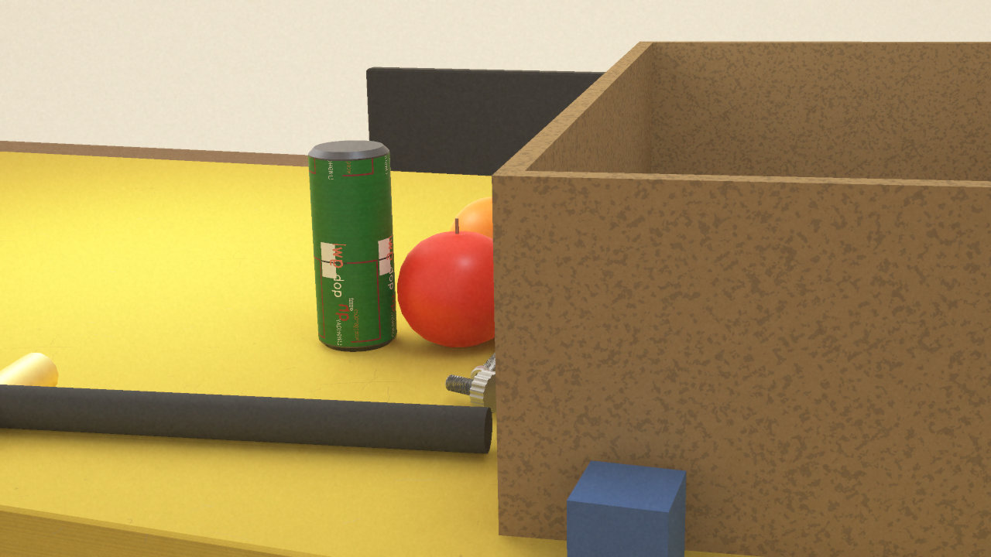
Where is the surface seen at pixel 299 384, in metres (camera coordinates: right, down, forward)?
(-0.121, 0.066, 0.811)

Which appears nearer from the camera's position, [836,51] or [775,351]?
[775,351]

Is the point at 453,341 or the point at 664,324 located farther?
the point at 453,341

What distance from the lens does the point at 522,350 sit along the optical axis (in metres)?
0.583

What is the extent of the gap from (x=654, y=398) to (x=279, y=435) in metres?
0.231

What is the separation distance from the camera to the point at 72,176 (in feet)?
4.869

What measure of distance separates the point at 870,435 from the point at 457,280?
0.337 meters

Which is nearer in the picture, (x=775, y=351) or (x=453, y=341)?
(x=775, y=351)

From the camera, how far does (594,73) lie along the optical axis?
2.283 metres

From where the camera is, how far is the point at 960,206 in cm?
52.7

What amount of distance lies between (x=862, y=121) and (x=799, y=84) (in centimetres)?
6.0

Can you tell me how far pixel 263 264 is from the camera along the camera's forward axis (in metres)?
1.092

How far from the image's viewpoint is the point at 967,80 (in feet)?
3.512

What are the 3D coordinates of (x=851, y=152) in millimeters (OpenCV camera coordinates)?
(299, -106, 1105)

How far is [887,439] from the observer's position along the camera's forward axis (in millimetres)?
559

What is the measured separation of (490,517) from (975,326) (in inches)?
9.38

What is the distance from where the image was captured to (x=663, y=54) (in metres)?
1.116
